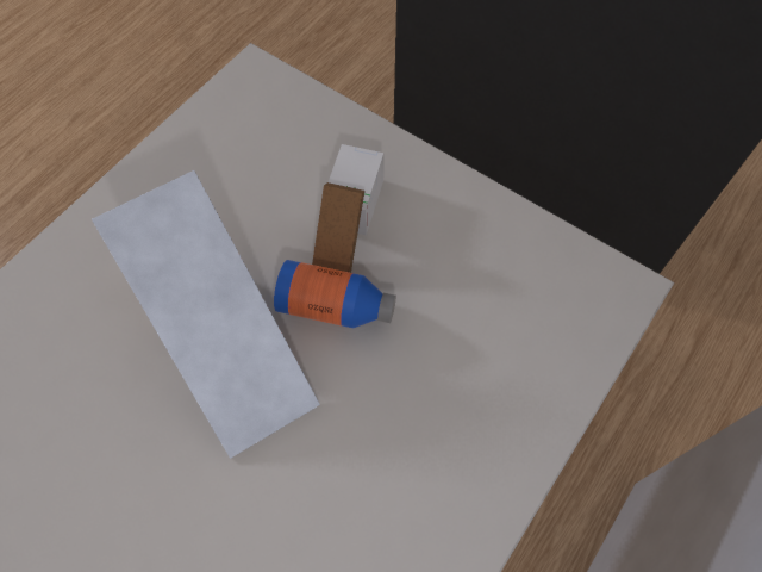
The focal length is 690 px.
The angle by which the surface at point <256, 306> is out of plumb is 54°.
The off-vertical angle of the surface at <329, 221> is 43°.
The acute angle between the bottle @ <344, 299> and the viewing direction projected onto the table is 77°.
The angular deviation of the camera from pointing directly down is 27°.
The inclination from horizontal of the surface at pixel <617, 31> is 90°.
